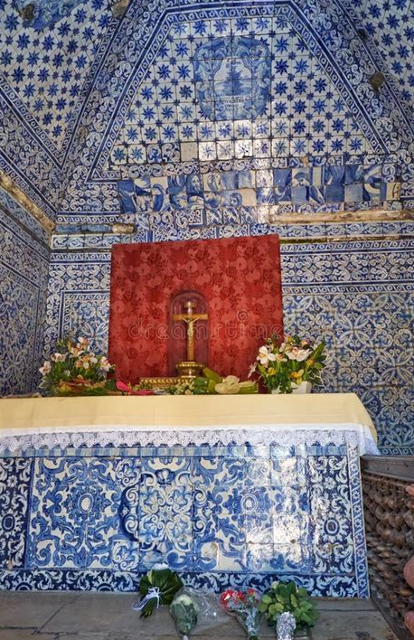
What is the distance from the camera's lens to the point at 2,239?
4.60 metres

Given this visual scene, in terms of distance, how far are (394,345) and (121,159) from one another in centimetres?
369

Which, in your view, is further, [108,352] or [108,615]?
[108,352]

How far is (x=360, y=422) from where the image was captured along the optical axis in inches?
126

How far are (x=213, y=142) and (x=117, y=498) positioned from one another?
400 cm

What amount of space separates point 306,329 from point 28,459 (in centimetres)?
318

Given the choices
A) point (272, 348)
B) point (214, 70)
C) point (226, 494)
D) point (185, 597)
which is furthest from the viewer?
point (214, 70)

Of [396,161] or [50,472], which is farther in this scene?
[396,161]

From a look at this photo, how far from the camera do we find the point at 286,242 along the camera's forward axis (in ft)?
18.6

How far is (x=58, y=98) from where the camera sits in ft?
16.2

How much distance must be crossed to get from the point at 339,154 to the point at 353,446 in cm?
357

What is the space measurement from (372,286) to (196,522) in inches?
133

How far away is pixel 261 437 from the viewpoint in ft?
10.6

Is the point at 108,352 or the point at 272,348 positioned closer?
the point at 272,348

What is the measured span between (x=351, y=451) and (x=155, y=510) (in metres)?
1.36

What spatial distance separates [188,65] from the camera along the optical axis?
16.9 feet

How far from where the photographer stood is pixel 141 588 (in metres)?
2.95

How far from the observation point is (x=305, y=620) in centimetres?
253

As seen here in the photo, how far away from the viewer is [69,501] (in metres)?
3.32

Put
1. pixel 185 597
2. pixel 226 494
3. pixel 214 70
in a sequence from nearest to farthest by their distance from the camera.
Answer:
pixel 185 597
pixel 226 494
pixel 214 70

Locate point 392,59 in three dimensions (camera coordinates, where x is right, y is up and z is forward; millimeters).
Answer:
(1814, 2546, 4809)

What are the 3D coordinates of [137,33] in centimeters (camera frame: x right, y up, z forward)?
(-69, 287, 495)

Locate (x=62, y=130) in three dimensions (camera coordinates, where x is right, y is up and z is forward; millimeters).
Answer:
(-1526, 2004, 5220)
